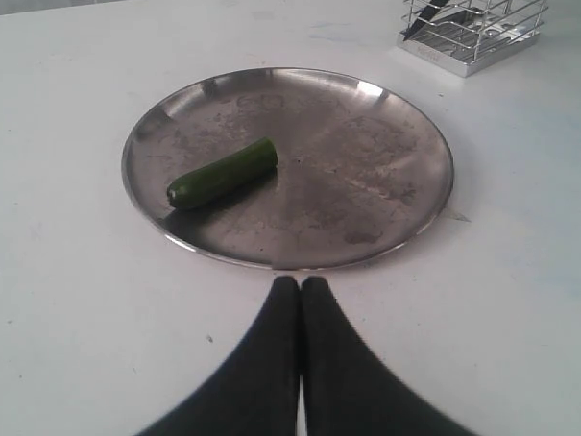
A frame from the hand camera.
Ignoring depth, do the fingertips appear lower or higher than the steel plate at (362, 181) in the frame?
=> Lower.
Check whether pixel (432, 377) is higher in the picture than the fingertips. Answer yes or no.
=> No.
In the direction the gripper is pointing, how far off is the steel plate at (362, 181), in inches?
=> 9.7
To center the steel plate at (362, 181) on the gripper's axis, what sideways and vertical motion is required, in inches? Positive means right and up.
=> 2.1, -2.2
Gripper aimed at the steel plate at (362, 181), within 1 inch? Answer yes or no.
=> No.
